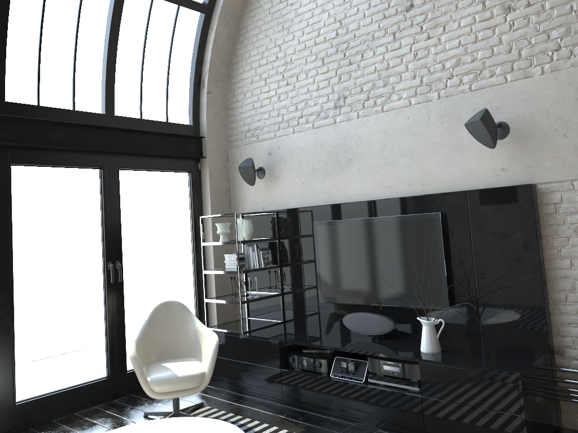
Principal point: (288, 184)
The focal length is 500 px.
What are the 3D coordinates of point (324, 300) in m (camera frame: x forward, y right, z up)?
(4.75, 0.34, -1.11)

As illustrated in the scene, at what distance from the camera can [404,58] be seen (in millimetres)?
4394

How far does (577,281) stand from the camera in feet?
11.4

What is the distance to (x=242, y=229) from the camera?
204 inches

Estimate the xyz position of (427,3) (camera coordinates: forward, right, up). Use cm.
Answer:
(427, 118, 154)

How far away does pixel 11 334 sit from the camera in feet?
13.7

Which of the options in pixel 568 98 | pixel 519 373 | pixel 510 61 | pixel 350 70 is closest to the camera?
pixel 519 373

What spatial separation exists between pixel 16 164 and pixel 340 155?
292 cm

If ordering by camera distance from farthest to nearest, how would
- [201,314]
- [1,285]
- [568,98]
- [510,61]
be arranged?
1. [201,314]
2. [1,285]
3. [510,61]
4. [568,98]

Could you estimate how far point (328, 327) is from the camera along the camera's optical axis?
187 inches

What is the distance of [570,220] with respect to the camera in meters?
3.49

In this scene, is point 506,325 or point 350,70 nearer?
point 506,325

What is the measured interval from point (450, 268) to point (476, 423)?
1.16 meters

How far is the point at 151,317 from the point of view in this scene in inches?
176

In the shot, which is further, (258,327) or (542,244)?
(258,327)

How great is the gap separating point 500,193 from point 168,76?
3678 mm

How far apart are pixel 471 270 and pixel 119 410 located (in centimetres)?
329

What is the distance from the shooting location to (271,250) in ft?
17.5

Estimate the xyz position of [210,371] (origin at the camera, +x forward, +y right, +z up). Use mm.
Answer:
(3965, -625, -1488)

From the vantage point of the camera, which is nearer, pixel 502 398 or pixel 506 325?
pixel 502 398

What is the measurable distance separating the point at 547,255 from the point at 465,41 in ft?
5.81

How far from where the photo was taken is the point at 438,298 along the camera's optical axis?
3.98 meters

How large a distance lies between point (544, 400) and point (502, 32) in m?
2.65
